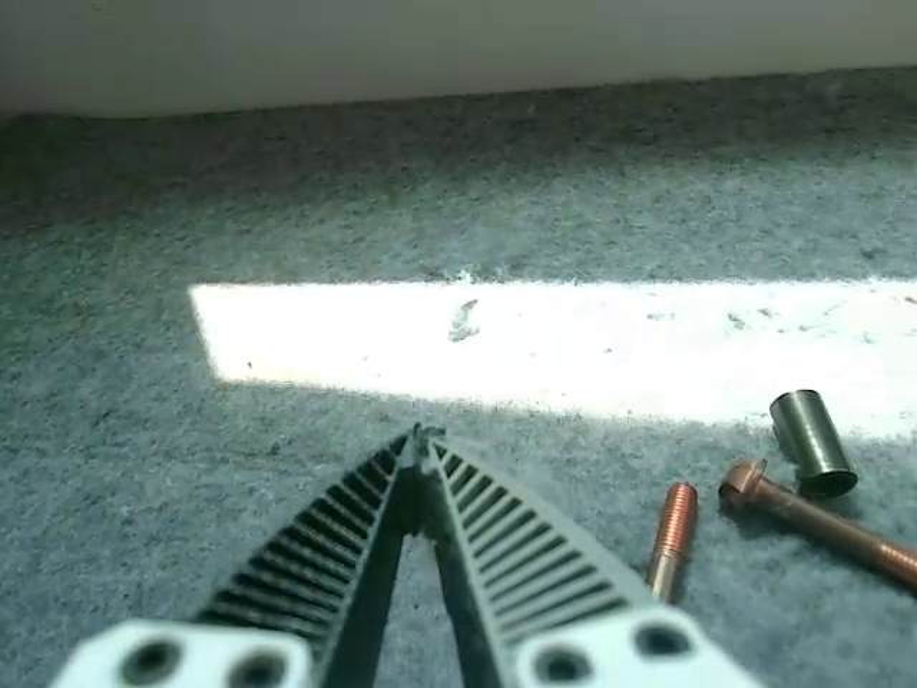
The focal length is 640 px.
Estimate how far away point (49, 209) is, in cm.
42.3
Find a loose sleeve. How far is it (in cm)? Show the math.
Pixel: (811, 443)
Endpoints: (787, 391), (832, 496)
Size in pixels = √((832 − 787)² + (496 − 391)²) = 114 px
Real size ≈ 3.8 cm
Distance from the camera = focal length × real size / size in pixels = 640 × 3.8 / 114 = 21.3 cm
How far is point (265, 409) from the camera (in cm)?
28.0
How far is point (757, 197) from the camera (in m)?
0.329
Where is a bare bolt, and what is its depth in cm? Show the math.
Pixel: (666, 523)
Endpoints: (657, 537), (691, 546)
Size in pixels = √((691 − 657)² + (546 − 537)²) = 35 px
Real size ≈ 1.2 cm
Distance from the camera = focal length × real size / size in pixels = 640 × 1.2 / 35 = 21.9 cm
